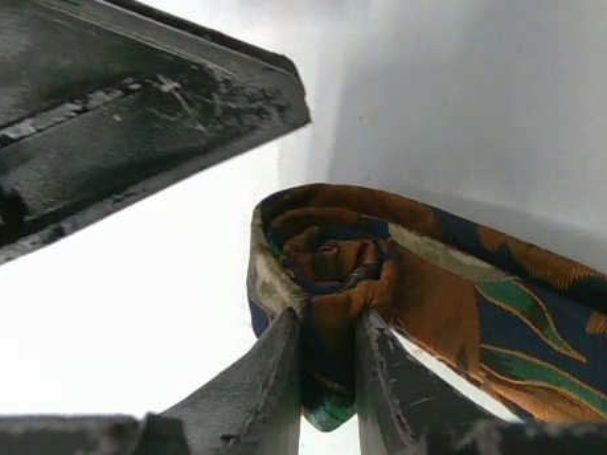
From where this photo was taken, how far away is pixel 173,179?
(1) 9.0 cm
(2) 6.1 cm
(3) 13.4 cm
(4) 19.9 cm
(3) 13.4 cm
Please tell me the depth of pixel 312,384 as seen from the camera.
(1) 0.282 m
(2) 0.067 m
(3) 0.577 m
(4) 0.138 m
(4) 0.138 m
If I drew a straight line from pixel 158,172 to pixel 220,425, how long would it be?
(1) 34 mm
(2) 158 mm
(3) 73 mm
(3) 73 mm
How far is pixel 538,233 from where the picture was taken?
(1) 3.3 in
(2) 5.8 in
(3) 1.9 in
(2) 5.8 in
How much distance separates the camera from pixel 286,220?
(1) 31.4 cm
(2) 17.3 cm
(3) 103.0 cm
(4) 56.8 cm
(2) 17.3 cm
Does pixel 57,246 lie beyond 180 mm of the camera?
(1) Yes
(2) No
(1) Yes
